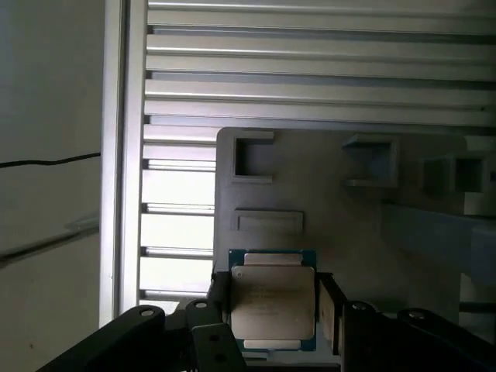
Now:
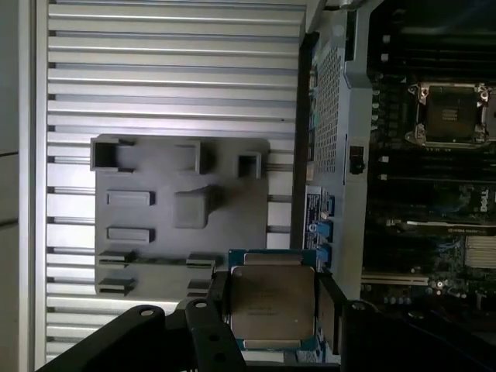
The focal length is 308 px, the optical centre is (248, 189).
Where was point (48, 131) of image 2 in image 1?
[144, 123]
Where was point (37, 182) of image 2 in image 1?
[127, 197]
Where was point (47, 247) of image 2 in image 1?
[139, 291]
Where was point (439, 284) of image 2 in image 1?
out of view
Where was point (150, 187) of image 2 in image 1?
[297, 206]
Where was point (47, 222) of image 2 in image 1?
[140, 255]
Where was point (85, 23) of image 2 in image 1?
out of view
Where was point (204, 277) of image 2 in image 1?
hidden
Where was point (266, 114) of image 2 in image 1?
[461, 100]
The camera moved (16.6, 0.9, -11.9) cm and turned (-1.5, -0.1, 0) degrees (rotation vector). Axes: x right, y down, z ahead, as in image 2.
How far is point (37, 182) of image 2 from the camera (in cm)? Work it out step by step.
In image 1: (127, 197)
Lens distortion: small
Without the rotation = (127, 197) rotated by (1.5, 0.1, 0) degrees = (128, 189)
Parallax in x = 128 − 37 = 91 px
Pixels from centre = 128 − 248 = -120 px
Depth = (focal length × move right − pixels from centre × move ahead) ÷ parallax = (308 × 16.6 − (-120) × (-11.9)) ÷ 91 = (5112.8 − 1428) ÷ 91 = 3684.8 ÷ 91 = 40.5 cm
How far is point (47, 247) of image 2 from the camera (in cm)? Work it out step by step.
In image 1: (139, 291)
Lens distortion: small
Without the rotation = (139, 291) rotated by (1.5, 0.1, 0) degrees = (141, 282)
Parallax in x = 141 − 47 = 94 px
Pixels from centre = 141 − 248 = -107 px
Depth = (focal length × move right − pixels from centre × move ahead) ÷ parallax = (308 × 16.6 − (-107) × (-11.9)) ÷ 94 = (5112.8 − 1273.3) ÷ 94 = 3839.5 ÷ 94 = 40.8 cm
